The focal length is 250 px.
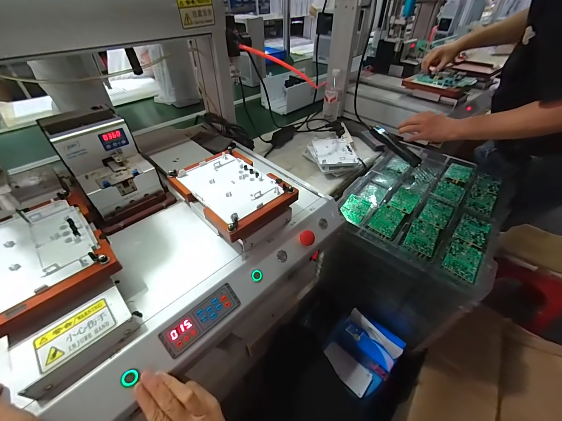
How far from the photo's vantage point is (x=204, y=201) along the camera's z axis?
1.446 feet

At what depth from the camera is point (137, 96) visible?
1.47 meters

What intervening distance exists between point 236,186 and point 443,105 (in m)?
0.85

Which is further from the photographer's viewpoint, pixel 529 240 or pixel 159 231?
pixel 529 240

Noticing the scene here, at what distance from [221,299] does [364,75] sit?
44.13 inches

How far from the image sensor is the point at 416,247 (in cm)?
55.5

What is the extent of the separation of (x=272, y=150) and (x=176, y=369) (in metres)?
0.78

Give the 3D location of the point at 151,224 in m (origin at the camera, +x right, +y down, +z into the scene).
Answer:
(-0.254, 0.028, 0.485)

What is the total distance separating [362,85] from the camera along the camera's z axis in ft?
3.51

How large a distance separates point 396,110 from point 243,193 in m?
0.78

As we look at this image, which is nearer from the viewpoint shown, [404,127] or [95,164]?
[95,164]

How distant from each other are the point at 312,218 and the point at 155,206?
0.32 metres

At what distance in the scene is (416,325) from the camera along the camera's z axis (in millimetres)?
634

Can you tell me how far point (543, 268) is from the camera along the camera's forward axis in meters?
0.89

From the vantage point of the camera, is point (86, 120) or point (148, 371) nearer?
point (148, 371)

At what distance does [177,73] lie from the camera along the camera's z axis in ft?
3.95

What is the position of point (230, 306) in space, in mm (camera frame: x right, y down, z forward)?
(-80, 152, 393)

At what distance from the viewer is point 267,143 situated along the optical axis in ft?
3.09

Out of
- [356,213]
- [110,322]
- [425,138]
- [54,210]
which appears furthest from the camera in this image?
[425,138]

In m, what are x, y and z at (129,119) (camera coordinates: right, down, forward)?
(-0.959, -0.581, 1.576)

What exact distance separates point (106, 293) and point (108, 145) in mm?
287

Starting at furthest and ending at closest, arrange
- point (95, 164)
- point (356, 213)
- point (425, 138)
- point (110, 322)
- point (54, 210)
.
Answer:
point (425, 138), point (356, 213), point (95, 164), point (54, 210), point (110, 322)

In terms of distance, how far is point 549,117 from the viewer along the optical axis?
0.52 m
